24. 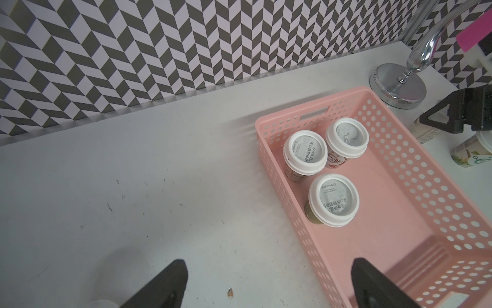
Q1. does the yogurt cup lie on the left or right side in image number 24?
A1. right

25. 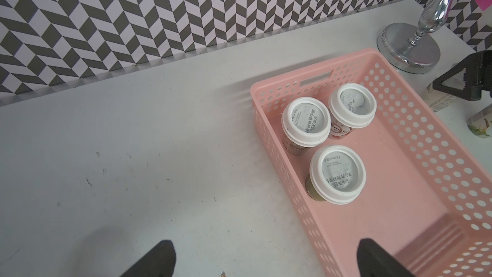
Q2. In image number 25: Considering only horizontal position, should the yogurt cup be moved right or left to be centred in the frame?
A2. left

